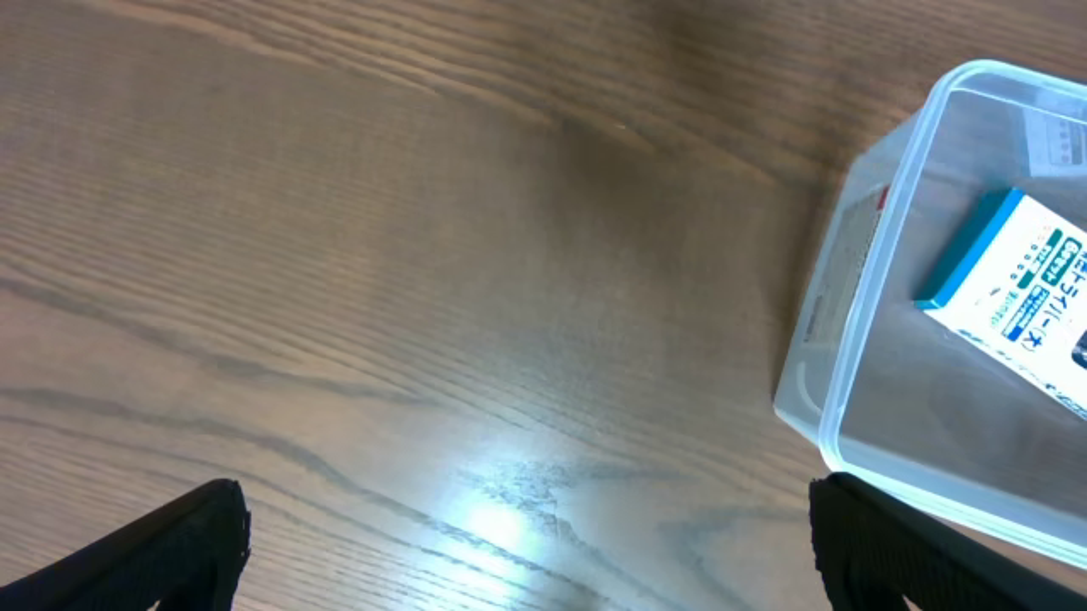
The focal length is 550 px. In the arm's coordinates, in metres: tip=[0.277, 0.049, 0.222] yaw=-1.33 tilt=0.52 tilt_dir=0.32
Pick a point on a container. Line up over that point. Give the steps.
Container: at (919, 414)
Going straight down, the gripper lands at: (561, 386)
Gap right in the image ≈ 0.207 m
Gap up in the image ≈ -0.013 m
Image right, in the arm's axes = (cos(yaw), sin(yaw)) = (cos(-1.33), sin(-1.33)) = (0.238, -0.971)
Image up, in the arm's axes = (-sin(yaw), cos(yaw)) = (0.971, 0.238)
Move = gap right × image right + gap up × image up = 0.207 × (0.238, -0.971) + (-0.013) × (0.971, 0.238) = (0.037, -0.204) m
Target = tip + move = (0.277, 0.049) + (0.037, -0.204) = (0.314, -0.155) m
Distance to move = √(0.037² + (-0.204)²) = 0.207 m
Lined up to begin with (within 0.02 m)? 0.207 ≥ 0.02, so no
